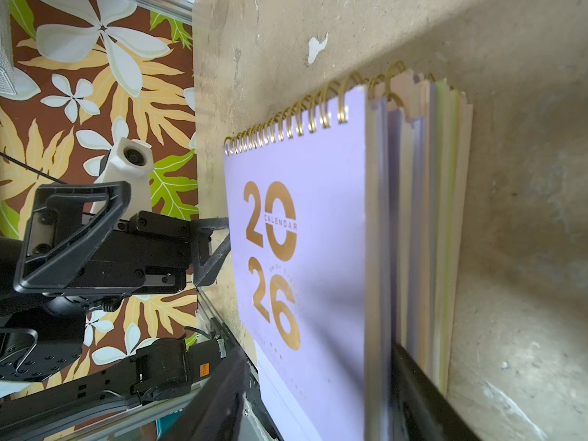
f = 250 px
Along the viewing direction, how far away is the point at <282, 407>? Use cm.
about 14.9 cm
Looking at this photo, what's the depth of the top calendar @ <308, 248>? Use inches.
about 3.9 in
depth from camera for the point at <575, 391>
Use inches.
about 3.5 in
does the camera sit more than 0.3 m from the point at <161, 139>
yes
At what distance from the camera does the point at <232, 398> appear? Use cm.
about 8.2 cm
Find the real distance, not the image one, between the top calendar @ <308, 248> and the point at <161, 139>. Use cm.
about 75.2 cm
